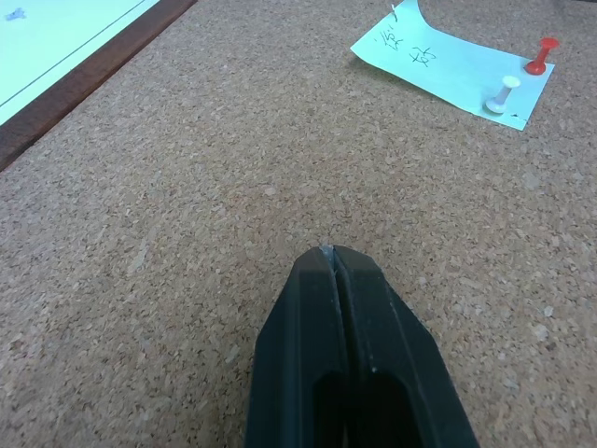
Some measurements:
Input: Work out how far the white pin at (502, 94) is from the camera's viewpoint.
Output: 14.0 cm from the camera.
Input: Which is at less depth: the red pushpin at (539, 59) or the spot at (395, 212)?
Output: The spot at (395, 212), it seems.
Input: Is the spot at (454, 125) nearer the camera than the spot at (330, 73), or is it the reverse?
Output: The spot at (454, 125) is nearer the lens.
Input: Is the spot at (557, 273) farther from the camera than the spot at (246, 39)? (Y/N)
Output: N
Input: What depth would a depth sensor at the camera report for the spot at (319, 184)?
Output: Looks like 12.3 cm.
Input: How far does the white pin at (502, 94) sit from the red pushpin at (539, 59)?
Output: Somewhere around 3.5 cm.
